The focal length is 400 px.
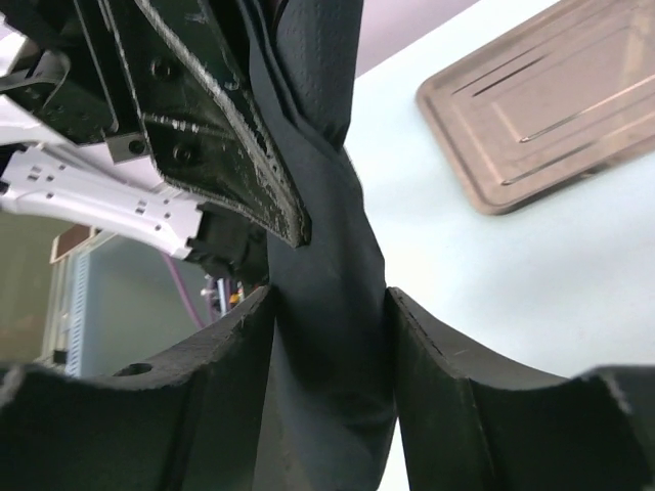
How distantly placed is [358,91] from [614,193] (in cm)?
41.0

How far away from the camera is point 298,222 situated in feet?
0.353

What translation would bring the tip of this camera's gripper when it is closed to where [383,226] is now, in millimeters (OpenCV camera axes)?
(71, -46, 395)

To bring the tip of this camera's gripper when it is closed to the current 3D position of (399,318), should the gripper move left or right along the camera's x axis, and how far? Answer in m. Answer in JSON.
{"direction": "right", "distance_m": 0.021}

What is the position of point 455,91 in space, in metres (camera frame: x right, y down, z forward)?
(0.177, -0.224, 0.568)

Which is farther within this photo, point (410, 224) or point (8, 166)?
point (410, 224)

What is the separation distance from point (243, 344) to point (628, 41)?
0.602m

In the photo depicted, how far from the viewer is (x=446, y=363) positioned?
7.8 centimetres

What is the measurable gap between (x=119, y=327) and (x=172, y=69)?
71.1cm

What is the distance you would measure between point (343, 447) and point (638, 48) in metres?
0.575

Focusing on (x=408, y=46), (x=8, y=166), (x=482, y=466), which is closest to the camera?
(x=482, y=466)

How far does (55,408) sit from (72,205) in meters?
0.465

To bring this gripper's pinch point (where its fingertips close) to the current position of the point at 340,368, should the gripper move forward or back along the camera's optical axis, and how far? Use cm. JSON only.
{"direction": "back", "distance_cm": 2.1}

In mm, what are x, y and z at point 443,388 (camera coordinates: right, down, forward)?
(20, 25, 72)

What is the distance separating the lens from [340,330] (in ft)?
0.396

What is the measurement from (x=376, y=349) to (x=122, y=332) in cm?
72.3

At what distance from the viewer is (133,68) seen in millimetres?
135

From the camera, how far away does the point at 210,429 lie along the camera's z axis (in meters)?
0.074

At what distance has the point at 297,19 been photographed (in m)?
0.089

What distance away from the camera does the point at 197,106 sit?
0.132 meters

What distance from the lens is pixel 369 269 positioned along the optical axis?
0.380 feet

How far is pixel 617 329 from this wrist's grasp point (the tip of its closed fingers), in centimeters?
36.0

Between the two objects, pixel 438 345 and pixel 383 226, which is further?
pixel 383 226

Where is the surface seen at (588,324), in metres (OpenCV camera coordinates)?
(0.252, 0.075, 0.389)

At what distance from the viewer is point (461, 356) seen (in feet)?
0.272

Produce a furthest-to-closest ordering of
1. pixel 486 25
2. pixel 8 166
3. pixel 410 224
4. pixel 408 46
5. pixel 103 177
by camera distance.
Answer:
pixel 408 46 → pixel 486 25 → pixel 410 224 → pixel 103 177 → pixel 8 166

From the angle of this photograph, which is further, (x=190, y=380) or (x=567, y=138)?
(x=567, y=138)
